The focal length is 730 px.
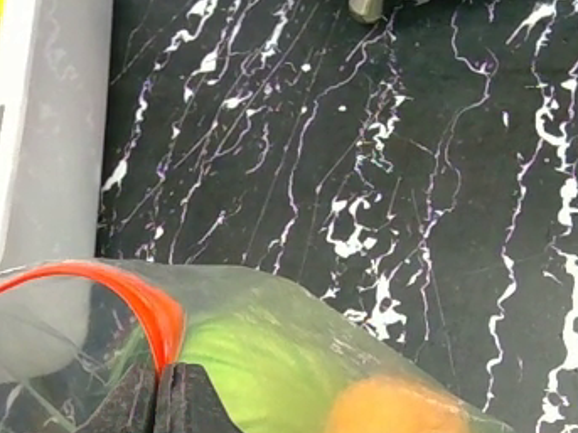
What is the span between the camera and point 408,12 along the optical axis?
1.700ft

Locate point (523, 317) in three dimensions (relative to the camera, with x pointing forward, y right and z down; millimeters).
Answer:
(390, 119, 53)

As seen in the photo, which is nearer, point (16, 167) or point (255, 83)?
point (16, 167)

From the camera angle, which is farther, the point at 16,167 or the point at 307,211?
the point at 307,211

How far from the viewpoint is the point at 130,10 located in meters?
0.62

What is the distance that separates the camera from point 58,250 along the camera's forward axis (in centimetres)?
42.2

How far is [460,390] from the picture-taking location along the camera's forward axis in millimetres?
380

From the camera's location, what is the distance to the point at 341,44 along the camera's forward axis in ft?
1.72

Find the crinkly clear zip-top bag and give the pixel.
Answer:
(277, 337)

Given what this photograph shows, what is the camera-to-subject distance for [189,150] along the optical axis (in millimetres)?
521

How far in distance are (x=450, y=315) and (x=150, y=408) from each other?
297mm

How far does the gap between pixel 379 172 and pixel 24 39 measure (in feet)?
0.73

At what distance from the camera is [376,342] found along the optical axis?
0.40 metres

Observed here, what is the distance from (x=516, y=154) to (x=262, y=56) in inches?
7.82

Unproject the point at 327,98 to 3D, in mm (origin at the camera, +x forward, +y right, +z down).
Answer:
(504, 24, -77)

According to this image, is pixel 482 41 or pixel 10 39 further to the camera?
pixel 482 41

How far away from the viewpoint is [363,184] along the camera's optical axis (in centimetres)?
46.2

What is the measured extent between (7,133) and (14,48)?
0.06m
